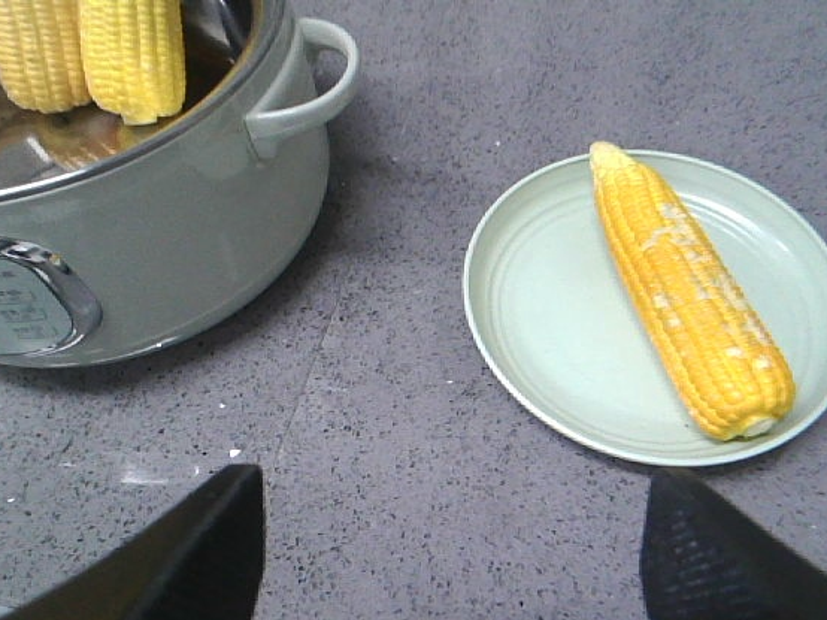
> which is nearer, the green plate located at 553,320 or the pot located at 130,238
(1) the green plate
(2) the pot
(2)
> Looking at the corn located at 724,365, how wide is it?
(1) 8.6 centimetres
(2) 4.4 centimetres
(2)
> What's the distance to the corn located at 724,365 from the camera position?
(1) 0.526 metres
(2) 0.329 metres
(2)
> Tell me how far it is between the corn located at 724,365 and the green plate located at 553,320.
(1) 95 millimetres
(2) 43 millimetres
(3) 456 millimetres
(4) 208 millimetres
(1)
